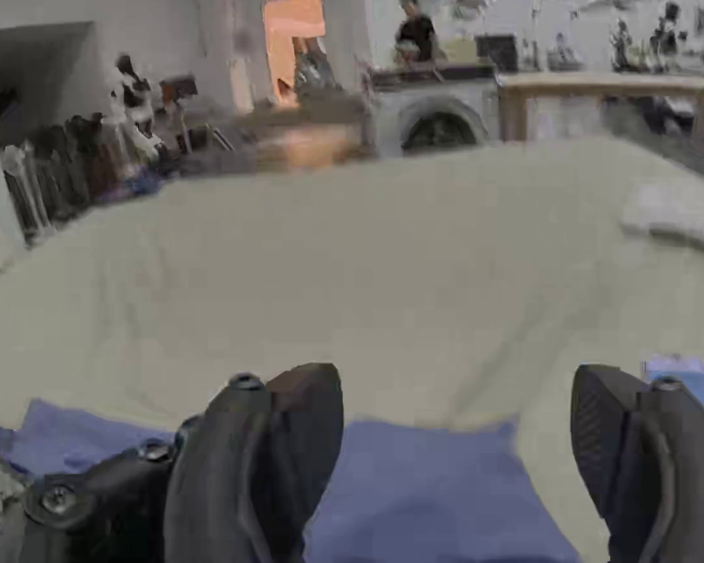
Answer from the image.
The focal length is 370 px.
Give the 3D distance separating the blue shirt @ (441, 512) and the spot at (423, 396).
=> 5.0 in.
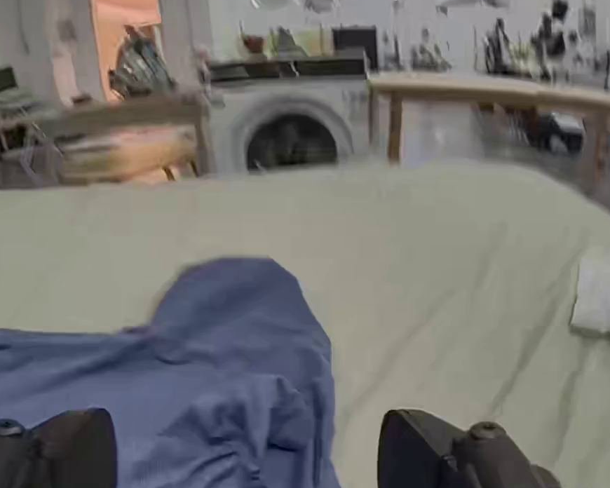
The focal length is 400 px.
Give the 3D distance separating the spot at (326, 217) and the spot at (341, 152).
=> 33.7 in.
